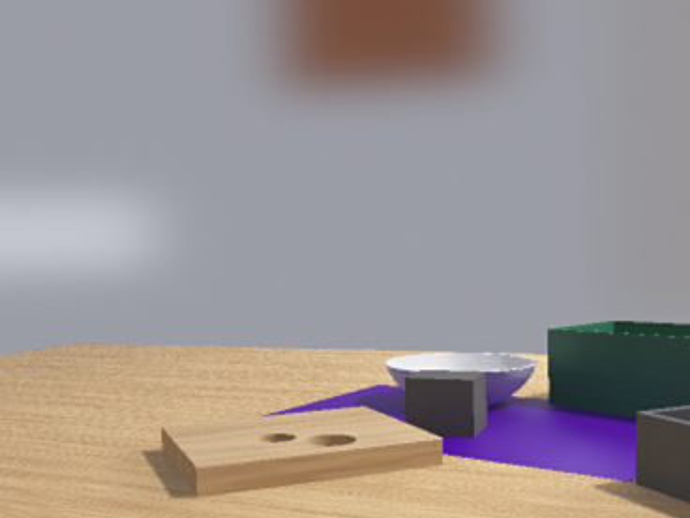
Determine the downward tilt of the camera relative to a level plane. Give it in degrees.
0°
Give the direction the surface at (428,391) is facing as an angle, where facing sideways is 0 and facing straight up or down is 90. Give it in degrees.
0°
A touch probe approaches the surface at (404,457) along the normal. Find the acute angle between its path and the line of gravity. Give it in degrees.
90°
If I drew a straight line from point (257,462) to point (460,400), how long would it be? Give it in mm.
214 millimeters
